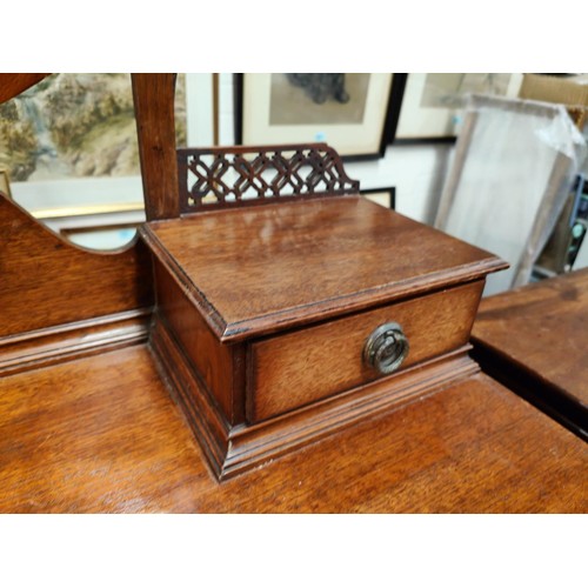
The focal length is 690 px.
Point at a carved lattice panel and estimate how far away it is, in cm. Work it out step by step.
Pixel: (258, 176)
Edge pixels: (180, 181), (356, 181)
Size in the image = 356 - 180 = 176 px
Physical size ≈ 18.6 cm
Depth = focal length × physical size / size in the image = 690 × 18.6 / 176 = 72.9 cm
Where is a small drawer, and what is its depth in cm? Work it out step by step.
Pixel: (345, 351)
Edge pixels: (246, 391), (479, 301)
Size in the image = √((479 - 246)² + (391 - 301)²) = 250 px
Physical size ≈ 21.4 cm
Depth = focal length × physical size / size in the image = 690 × 21.4 / 250 = 59.1 cm
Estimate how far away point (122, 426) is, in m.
0.609
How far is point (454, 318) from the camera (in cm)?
66.3
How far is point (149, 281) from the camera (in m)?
0.697
